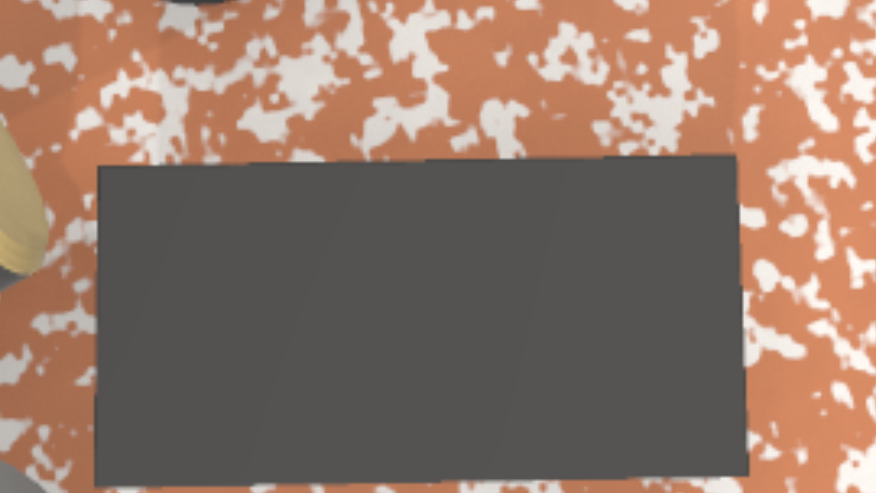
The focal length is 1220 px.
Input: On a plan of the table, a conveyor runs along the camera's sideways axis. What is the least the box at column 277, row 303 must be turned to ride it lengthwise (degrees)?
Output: 1
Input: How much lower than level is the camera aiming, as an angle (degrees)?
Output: 85
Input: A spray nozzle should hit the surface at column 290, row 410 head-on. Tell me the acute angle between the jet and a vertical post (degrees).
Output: 0
